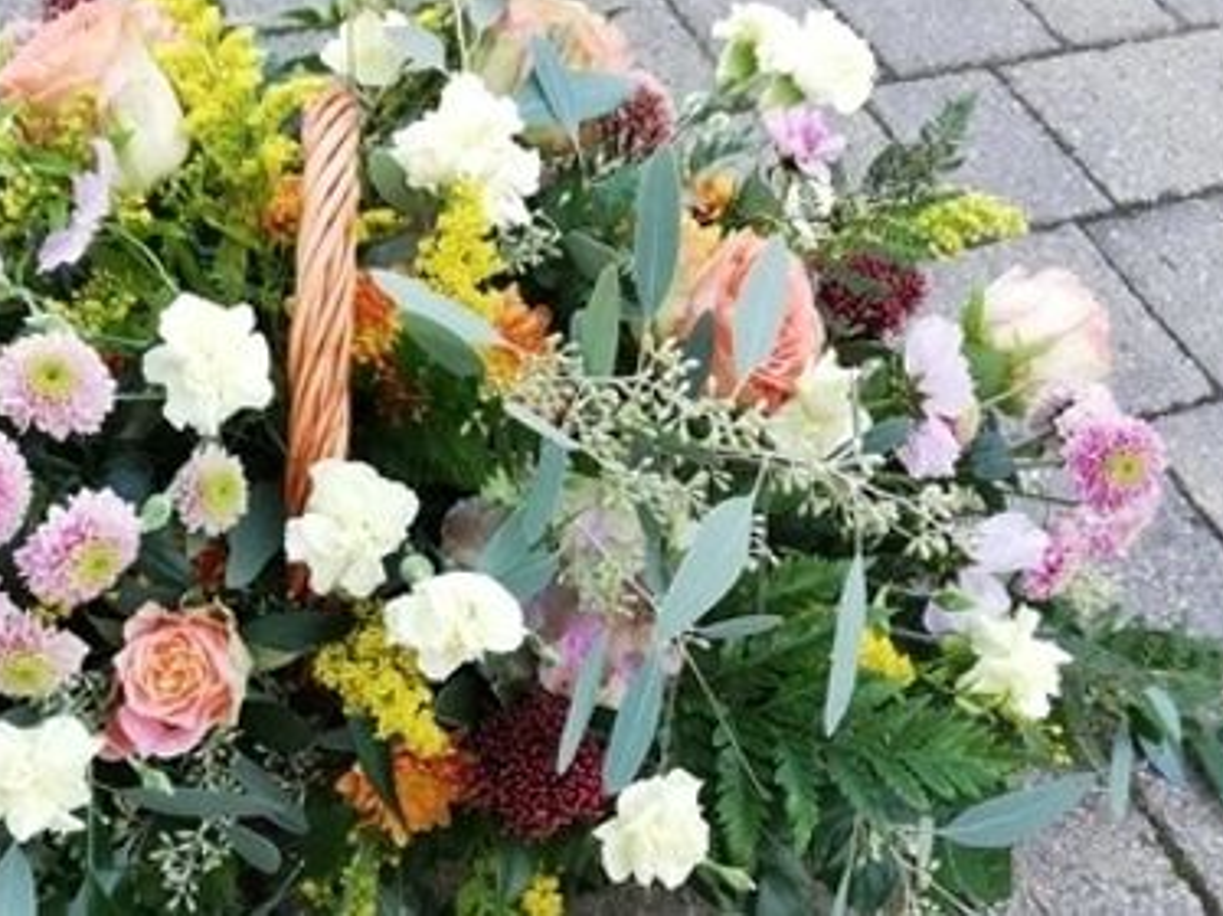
Give me the range from the camera to the woven basket handle at [322, 289]. Roughly is fine. Tell me briefly.
In this image, the depth of the woven basket handle at [322, 289] is roughly 4 feet.

Checking: how far is the peach rose at [109, 80] from my camera right now? Roughly is fine. Tell me briefly.
In camera coordinates, the peach rose at [109, 80] has a depth of 4 feet.

